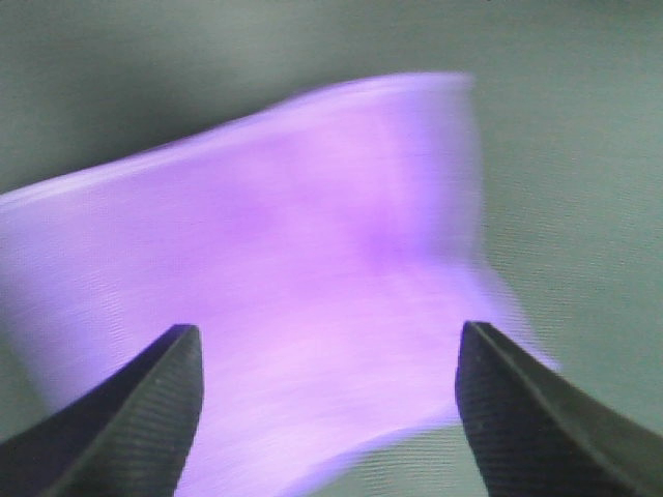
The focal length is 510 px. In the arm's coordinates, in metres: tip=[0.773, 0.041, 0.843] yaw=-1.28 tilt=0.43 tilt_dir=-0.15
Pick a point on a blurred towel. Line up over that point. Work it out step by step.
Blurred towel: pixel (269, 258)
Going straight down, the gripper lands at: (277, 302)
Offset right in the picture: about -0.003 m
Offset up in the picture: about 0.020 m
Picture right, in the arm's axes = (cos(yaw), sin(yaw)) = (cos(-1.28), sin(-1.28)) = (0.287, -0.958)
Picture up, in the arm's axes = (-sin(yaw), cos(yaw)) = (0.958, 0.287)
Move = offset right * picture right + offset up * picture up = -0.003 * (0.287, -0.958) + 0.020 * (0.958, 0.287) = (0.018, 0.009) m
Goal = tip + move = (0.773, 0.041) + (0.018, 0.009) = (0.791, 0.050) m
Length of the move = sqrt(0.018^2 + 0.009^2) = 0.02012 m
Lined up before the move (within 0.02 m)? 0.02012 >= 0.02, so no
